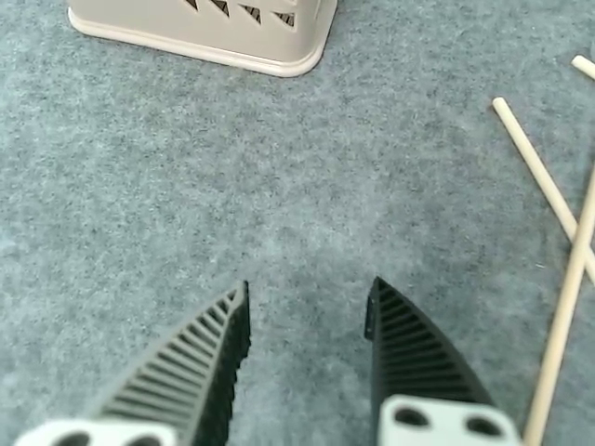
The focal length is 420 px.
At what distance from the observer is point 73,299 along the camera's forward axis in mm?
185

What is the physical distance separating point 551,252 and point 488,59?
0.109 m

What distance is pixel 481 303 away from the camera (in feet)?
0.593

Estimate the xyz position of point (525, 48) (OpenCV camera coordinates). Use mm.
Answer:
(126, -96, 230)

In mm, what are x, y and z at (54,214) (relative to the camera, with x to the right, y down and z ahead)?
(-115, -5, 200)

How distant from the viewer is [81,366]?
17.5 centimetres

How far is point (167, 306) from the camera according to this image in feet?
0.602

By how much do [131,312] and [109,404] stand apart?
0.355ft

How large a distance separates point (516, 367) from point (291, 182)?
12.5 centimetres

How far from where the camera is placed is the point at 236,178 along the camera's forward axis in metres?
0.205

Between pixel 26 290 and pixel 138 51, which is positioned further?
pixel 138 51

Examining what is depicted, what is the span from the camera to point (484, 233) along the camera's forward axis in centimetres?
19.2

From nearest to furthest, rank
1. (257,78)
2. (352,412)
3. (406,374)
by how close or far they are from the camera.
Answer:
(406,374), (352,412), (257,78)

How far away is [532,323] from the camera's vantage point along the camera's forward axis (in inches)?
6.97

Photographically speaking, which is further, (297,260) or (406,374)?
(297,260)

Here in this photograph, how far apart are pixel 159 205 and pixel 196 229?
0.023 meters

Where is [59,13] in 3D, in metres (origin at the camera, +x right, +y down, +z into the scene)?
(-0.139, -0.123, 0.246)

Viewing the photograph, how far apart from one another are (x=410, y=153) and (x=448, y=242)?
0.157ft

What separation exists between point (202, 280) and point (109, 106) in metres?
0.109

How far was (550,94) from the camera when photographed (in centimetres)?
21.9

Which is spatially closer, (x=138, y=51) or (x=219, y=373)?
(x=219, y=373)

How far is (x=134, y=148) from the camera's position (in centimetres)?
21.2

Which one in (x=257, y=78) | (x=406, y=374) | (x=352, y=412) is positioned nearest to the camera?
(x=406, y=374)
